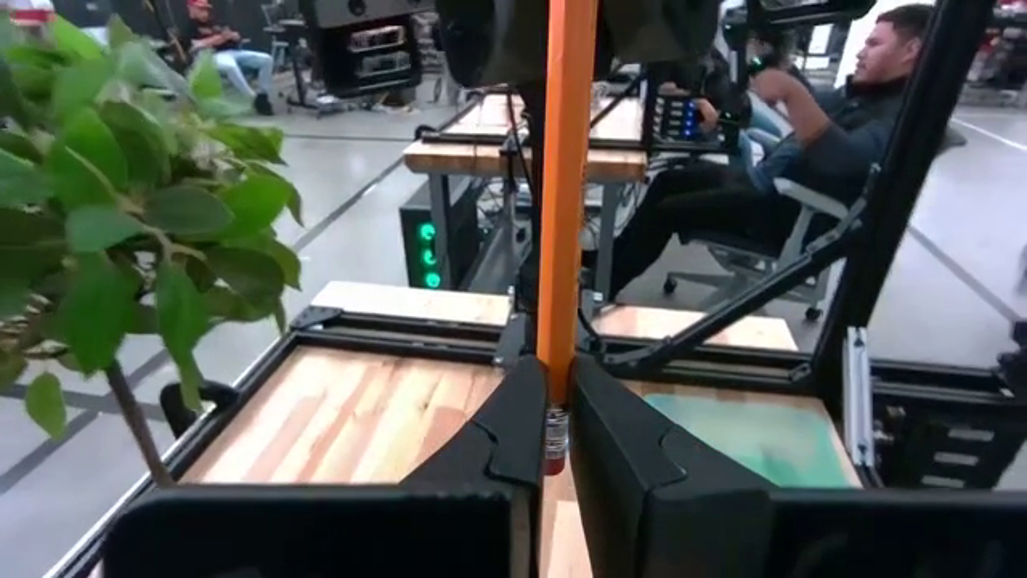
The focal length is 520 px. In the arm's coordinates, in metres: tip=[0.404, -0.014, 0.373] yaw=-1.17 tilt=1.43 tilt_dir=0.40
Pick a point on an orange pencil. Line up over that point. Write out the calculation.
Orange pencil: at (565, 191)
Going straight down, the gripper lands at: (565, 384)
Error right in the image ≈ -0.001 m
Error up in the image ≈ 0.000 m
Image right, in the arm's axes = (cos(yaw), sin(yaw)) = (cos(-1.17), sin(-1.17)) = (0.390, -0.921)
Image up, in the arm's axes = (-sin(yaw), cos(yaw)) = (0.921, 0.390)
Move = error right * image right + error up * image up = -0.001 * (0.390, -0.921) + 0.000 * (0.921, 0.390) = (0.000, 0.001) m
New position = tip + move = (0.404, -0.014) + (0.000, 0.001) = (0.404, -0.013) m
Distance to move = sqrt(0.000^2 + 0.001^2) = 0.001 m
Lined up already (within 0.02 m)? 0.001 < 0.02, so yes
